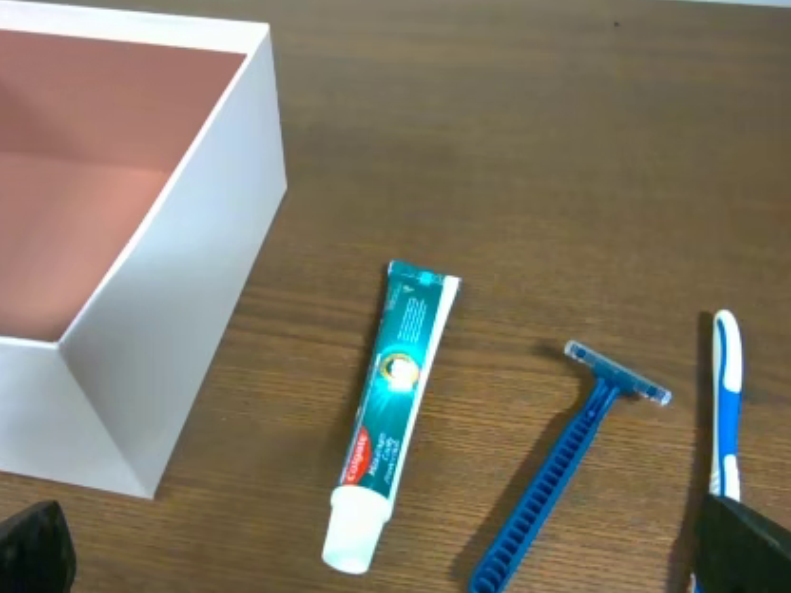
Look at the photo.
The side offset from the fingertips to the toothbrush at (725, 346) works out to 153mm right.
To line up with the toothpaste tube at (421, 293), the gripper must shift right.
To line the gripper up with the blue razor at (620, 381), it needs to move 103mm right.
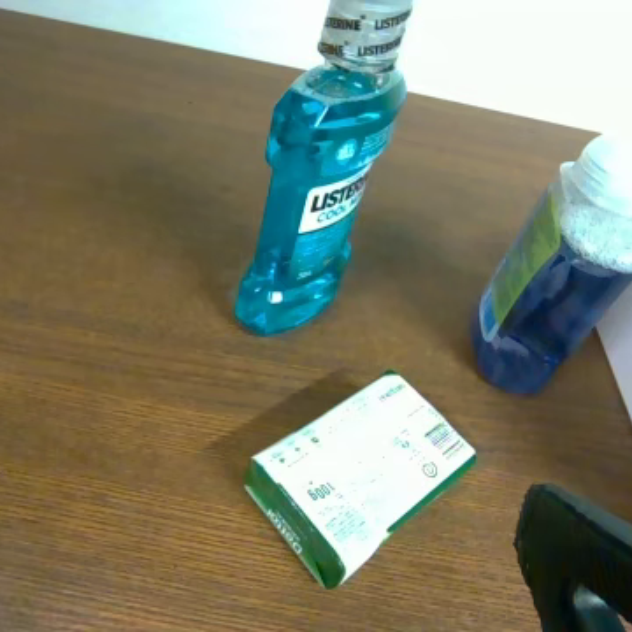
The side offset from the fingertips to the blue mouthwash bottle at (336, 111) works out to 33mm right.
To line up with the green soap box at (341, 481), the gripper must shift right.
